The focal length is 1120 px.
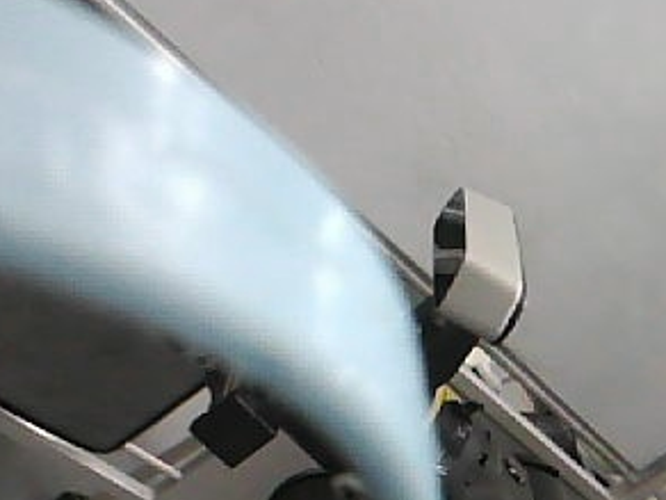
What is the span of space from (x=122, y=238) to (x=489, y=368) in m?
1.052

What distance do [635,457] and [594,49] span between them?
1.610ft

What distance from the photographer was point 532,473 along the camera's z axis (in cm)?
45.8

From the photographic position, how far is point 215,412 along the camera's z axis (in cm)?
43.4

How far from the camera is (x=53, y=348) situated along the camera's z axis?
0.891m

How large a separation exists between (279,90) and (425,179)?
150 mm

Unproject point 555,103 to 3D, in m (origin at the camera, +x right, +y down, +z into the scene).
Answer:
(0.185, -0.122, 0.934)

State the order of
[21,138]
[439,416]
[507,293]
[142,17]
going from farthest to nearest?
1. [142,17]
2. [439,416]
3. [507,293]
4. [21,138]

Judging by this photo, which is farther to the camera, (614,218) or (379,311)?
(614,218)

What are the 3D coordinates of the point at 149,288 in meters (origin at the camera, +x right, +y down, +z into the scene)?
(-0.013, 0.003, 0.079)

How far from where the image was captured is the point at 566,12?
0.888m

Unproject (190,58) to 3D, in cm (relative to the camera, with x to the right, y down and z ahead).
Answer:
(-11.0, -14.8, 89.1)

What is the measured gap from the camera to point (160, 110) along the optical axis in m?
0.086

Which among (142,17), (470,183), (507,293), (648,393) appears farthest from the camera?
(648,393)

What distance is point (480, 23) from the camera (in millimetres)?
889

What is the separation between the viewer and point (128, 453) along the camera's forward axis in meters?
1.141

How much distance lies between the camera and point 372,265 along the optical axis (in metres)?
0.100

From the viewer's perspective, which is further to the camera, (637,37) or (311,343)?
(637,37)

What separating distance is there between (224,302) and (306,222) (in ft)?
0.042

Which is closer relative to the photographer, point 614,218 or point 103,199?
point 103,199

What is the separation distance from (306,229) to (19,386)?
90.1 centimetres

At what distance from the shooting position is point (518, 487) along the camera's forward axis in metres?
0.441

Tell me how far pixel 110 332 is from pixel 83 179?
2.829ft
